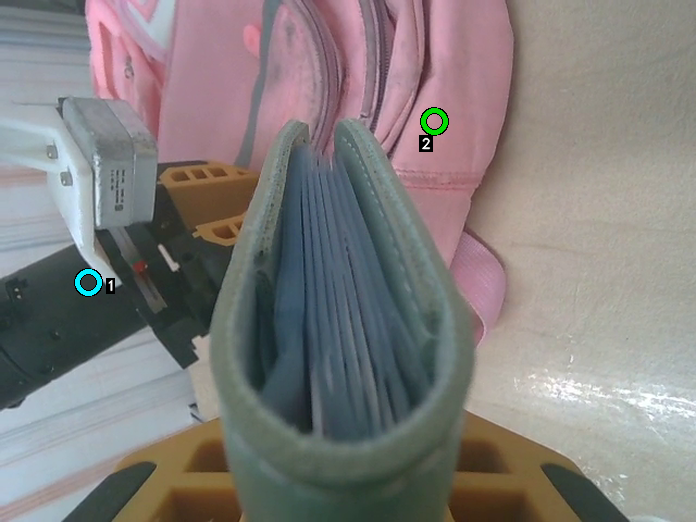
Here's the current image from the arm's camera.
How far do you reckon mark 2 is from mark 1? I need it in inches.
6.8 in.
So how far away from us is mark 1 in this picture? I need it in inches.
7.8 in.
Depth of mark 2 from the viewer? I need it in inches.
6.9 in.
